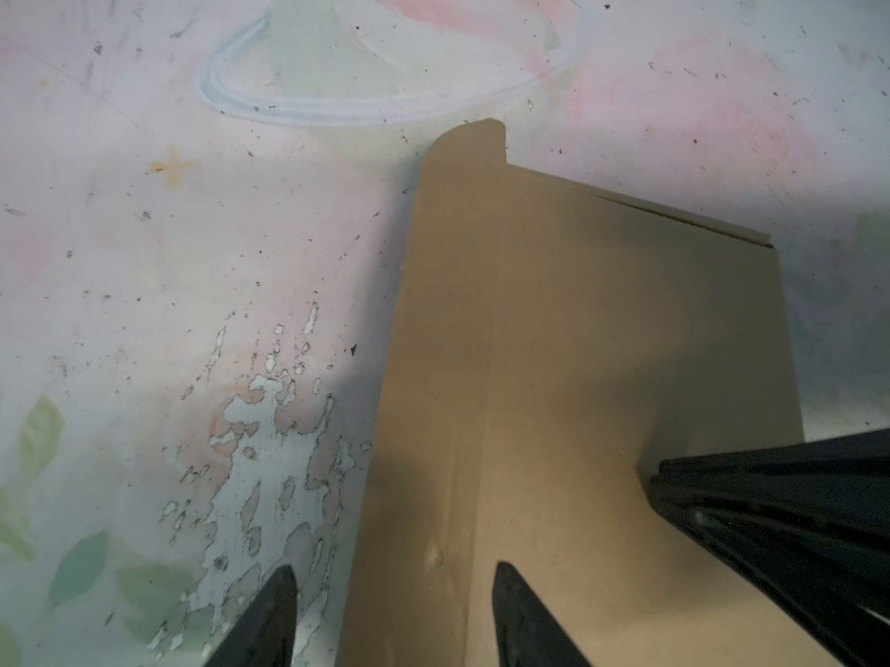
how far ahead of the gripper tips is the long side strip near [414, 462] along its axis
4.4 cm

